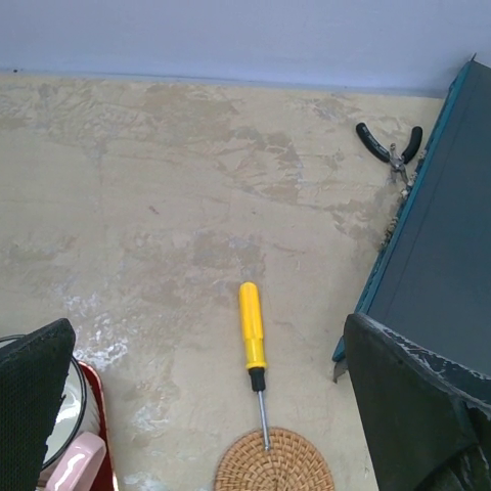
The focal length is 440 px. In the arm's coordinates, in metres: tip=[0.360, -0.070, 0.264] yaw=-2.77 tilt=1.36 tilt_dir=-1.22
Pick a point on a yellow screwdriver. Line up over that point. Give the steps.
Yellow screwdriver: pixel (251, 304)
Spot straight below the gripper: (188, 430)
Offset right in the picture ≈ 0.051 m
Offset up in the picture ≈ 0.107 m
Picture right, in the arm's axes = (cos(yaw), sin(yaw)) = (cos(-2.77), sin(-2.77)) = (-0.932, -0.363)
Picture up, in the arm's axes = (-sin(yaw), cos(yaw)) = (0.363, -0.932)
Move = offset right × picture right + offset up × picture up = 0.051 × (-0.932, -0.363) + 0.107 × (0.363, -0.932) = (-0.009, -0.118) m
Target = tip + move = (0.360, -0.070) + (-0.009, -0.118) = (0.351, -0.188) m
Length of the move = √((-0.009)² + (-0.118)²) = 0.118 m
Lined up already (within 0.02 m)? 0.118 ≥ 0.02, so no
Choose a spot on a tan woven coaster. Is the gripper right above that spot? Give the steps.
Tan woven coaster: pixel (289, 467)
Spot straight below the gripper: (188, 430)
Offset right in the picture ≈ 0.084 m
Offset up in the picture ≈ -0.027 m
Picture right, in the arm's axes = (cos(yaw), sin(yaw)) = (cos(-2.77), sin(-2.77)) = (-0.932, -0.363)
Picture up, in the arm's axes = (-sin(yaw), cos(yaw)) = (0.363, -0.932)
Move = offset right × picture right + offset up × picture up = 0.084 × (-0.932, -0.363) + (-0.027) × (0.363, -0.932) = (-0.088, -0.005) m
Target = tip + move = (0.360, -0.070) + (-0.088, -0.005) = (0.272, -0.075) m
Length of the move = √((-0.088)² + (-0.005)²) = 0.088 m
Lined up (within 0.02 m)? 0.088 ≥ 0.02, so no
